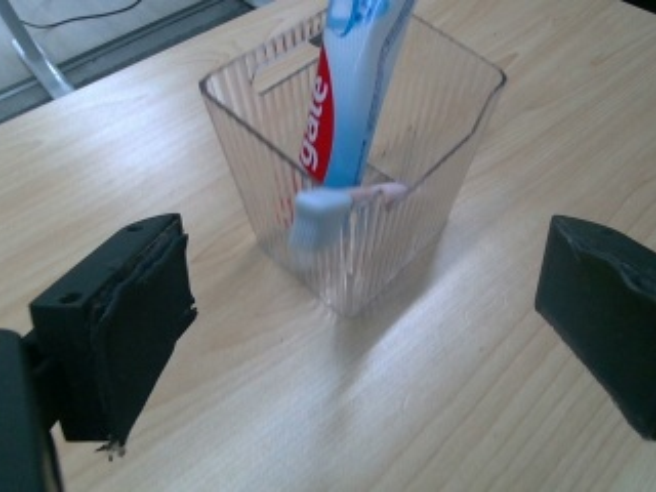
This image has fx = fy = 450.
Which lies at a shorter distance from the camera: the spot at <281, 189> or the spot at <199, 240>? The spot at <281, 189>
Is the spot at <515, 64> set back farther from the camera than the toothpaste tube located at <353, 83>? Yes
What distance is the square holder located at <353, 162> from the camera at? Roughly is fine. Roughly 22cm
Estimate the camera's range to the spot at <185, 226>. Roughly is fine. Roughly 29cm
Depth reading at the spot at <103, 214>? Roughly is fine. Roughly 30cm
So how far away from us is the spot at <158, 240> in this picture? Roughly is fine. Roughly 9cm
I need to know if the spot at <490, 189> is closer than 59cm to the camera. Yes
